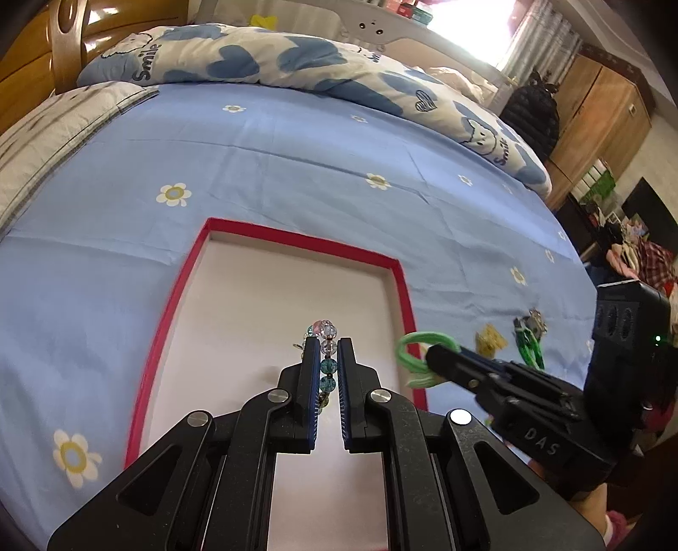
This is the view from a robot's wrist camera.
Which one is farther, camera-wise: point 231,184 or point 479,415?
Point 231,184.
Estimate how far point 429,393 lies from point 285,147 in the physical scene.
Approximately 0.418 metres.
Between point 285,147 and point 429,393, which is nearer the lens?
Point 429,393.
